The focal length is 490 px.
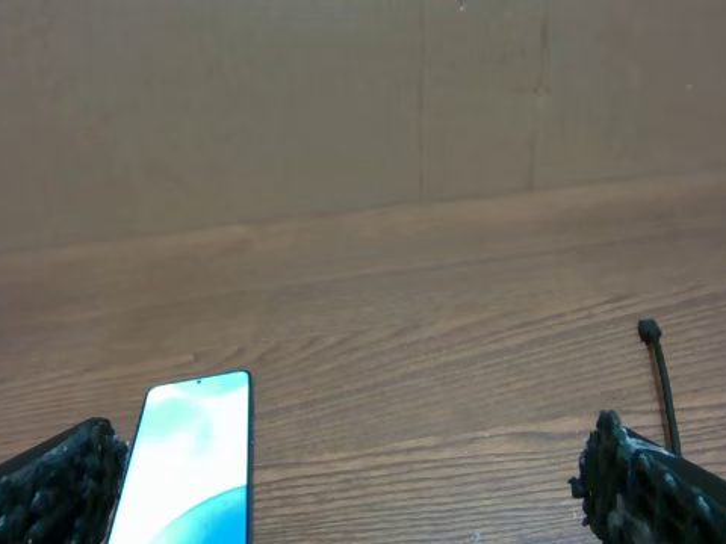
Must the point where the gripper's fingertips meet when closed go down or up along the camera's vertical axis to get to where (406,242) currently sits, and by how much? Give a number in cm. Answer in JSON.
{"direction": "up", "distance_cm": 6.6}

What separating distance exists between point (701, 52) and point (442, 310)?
1.618 ft

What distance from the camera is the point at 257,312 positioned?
17.54 inches

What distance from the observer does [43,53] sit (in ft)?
1.663

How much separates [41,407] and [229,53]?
39.0 cm

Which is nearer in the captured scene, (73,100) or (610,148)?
(73,100)

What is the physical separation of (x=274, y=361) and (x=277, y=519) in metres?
0.135

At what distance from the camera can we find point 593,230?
0.538 metres

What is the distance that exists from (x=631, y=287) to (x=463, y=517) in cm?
28.1

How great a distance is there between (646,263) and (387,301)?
0.832 ft

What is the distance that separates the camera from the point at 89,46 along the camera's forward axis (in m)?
0.509

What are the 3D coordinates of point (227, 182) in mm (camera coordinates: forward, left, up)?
(595, 164, 109)

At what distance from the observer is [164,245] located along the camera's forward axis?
22.95 inches

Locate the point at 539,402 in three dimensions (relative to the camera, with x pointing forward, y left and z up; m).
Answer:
(0.328, -0.118, -0.087)

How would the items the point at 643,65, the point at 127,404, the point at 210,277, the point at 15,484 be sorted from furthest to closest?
1. the point at 643,65
2. the point at 210,277
3. the point at 127,404
4. the point at 15,484

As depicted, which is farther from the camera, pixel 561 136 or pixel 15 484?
pixel 561 136

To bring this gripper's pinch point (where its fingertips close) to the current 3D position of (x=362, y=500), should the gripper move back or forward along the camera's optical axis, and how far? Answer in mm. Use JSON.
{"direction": "forward", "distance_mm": 180}

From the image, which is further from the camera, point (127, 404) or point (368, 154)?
point (368, 154)

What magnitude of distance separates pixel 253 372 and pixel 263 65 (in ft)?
1.143

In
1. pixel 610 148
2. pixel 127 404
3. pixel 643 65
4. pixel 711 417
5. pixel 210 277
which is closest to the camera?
pixel 711 417

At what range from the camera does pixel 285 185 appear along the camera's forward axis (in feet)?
1.990

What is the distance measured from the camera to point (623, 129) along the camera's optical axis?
0.635 m

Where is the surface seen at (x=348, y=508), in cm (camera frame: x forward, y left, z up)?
(27.2, 0.8, -13.2)

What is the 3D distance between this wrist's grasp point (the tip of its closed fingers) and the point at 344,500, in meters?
0.204

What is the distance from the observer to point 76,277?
531mm

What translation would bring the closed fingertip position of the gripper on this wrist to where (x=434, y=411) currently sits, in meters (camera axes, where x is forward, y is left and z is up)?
(0.232, -0.050, -0.059)

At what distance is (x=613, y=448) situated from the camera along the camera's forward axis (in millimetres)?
90
